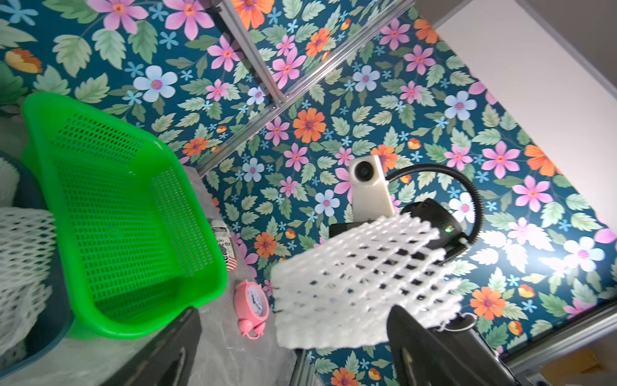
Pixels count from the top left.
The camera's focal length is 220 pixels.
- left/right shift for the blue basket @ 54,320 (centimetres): 26 left
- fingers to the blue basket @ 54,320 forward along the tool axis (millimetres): 86
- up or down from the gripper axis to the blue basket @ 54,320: down
